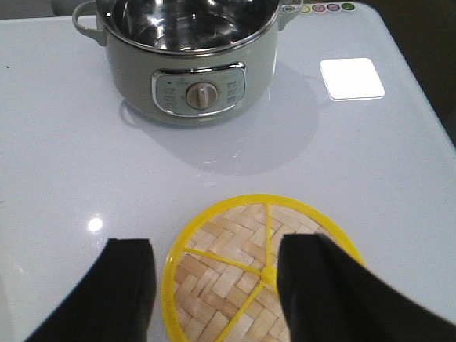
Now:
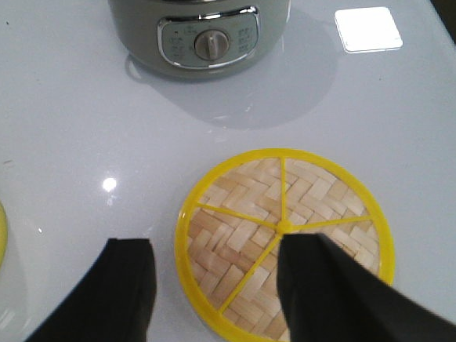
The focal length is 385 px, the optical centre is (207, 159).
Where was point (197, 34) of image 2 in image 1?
[189, 86]
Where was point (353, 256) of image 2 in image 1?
hidden
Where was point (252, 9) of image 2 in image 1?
[240, 64]
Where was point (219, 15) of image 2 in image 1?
[210, 69]
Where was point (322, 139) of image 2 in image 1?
[306, 186]
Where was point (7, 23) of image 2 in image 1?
[7, 67]
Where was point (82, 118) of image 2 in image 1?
[75, 160]
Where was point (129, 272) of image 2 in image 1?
on the gripper
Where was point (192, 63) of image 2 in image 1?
[183, 112]
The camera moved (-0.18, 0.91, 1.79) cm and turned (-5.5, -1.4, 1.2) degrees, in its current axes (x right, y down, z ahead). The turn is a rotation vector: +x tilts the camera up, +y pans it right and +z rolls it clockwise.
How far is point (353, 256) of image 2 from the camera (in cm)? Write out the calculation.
Same point in image 1: hidden, so can't triangulate
Estimated depth ≈ 37.8 cm
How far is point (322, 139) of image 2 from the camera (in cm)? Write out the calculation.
Same point in image 1: (306, 186)
Lens distortion: small
Corrected for the turn = (306, 186) rotated by (5.5, 1.4, -1.2) degrees = (316, 147)
Disparity in y = 147 - 139 = 8 px, too small to triangulate
Estimated depth ≈ 48.2 cm
